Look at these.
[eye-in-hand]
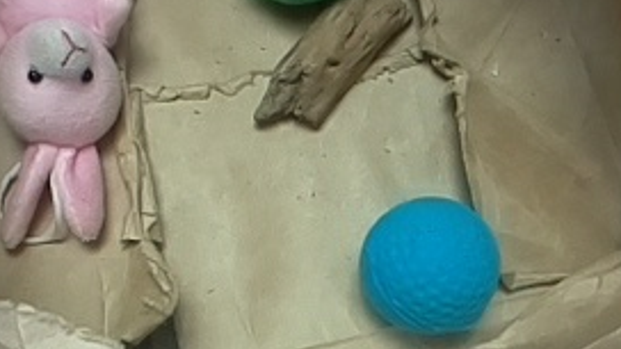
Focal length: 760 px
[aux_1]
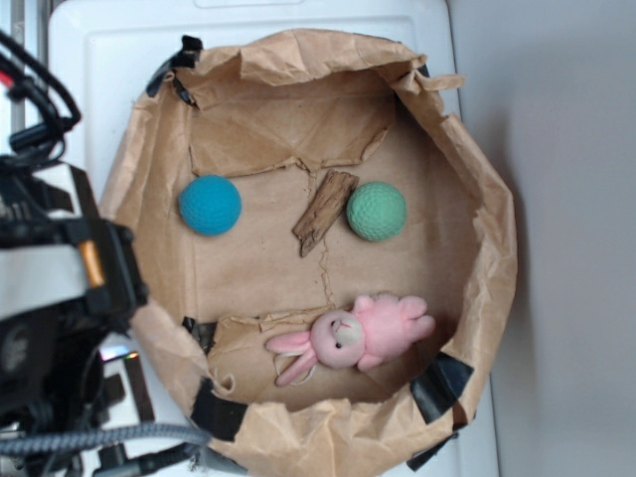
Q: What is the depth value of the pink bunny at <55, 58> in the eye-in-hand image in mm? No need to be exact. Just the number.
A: 208
